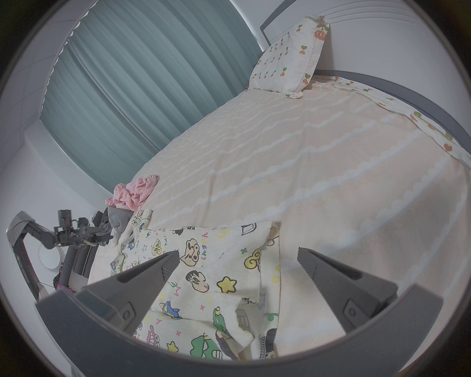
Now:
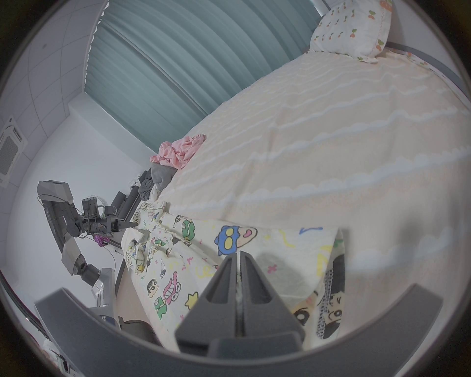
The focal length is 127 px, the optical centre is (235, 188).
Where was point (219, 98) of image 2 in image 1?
[169, 132]
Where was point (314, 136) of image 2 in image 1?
[241, 180]
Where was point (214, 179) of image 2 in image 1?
[170, 221]
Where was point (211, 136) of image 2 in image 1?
[164, 177]
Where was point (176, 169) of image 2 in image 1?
[132, 212]
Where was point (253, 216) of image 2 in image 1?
[203, 250]
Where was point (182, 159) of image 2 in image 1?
[137, 201]
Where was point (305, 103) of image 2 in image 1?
[237, 149]
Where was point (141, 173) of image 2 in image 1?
[94, 214]
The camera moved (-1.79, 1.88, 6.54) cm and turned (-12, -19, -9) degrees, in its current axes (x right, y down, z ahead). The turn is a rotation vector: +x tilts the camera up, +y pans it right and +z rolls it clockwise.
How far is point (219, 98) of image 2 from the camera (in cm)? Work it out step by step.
Same point in image 1: (169, 132)
Lens distortion: too large to triangulate
Estimated depth ≈ 133.7 cm
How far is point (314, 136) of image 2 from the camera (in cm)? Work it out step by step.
Same point in image 1: (241, 180)
Lens distortion: too large to triangulate
Estimated depth ≈ 16.0 cm
